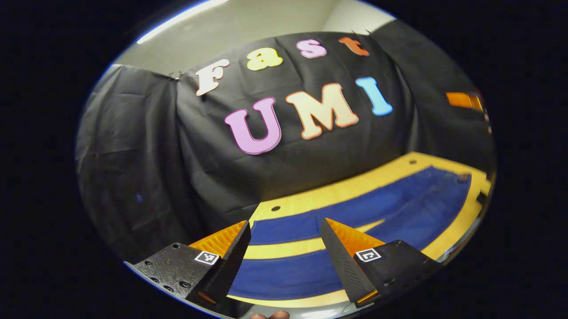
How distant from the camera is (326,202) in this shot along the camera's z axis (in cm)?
61.9

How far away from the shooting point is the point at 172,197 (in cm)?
62.8

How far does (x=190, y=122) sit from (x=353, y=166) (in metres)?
1.067

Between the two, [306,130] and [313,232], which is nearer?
[313,232]

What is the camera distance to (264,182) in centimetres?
81.6

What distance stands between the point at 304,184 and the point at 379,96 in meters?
0.759

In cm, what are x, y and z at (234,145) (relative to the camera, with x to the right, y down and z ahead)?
(-28.6, -11.0, 77.2)

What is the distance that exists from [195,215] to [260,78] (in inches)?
41.43

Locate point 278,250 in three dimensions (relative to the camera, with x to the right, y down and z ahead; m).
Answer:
(-0.018, 0.322, 0.377)

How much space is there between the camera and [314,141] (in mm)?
719

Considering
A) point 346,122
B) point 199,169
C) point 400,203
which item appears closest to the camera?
point 400,203

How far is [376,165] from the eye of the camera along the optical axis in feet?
2.379

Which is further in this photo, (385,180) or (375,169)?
(375,169)

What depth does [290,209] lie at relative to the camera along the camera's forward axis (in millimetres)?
669

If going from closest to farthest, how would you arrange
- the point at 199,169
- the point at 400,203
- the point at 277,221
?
the point at 400,203, the point at 277,221, the point at 199,169

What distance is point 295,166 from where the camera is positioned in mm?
766

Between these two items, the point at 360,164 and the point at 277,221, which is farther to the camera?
the point at 360,164

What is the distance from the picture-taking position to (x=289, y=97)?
68.6 centimetres

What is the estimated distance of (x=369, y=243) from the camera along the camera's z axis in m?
0.081

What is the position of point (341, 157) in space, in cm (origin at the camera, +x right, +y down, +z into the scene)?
(31.5, -3.3, 72.8)

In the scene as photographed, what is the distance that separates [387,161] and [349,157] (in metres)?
0.285

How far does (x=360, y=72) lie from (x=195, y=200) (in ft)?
4.643

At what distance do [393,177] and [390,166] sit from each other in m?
0.163
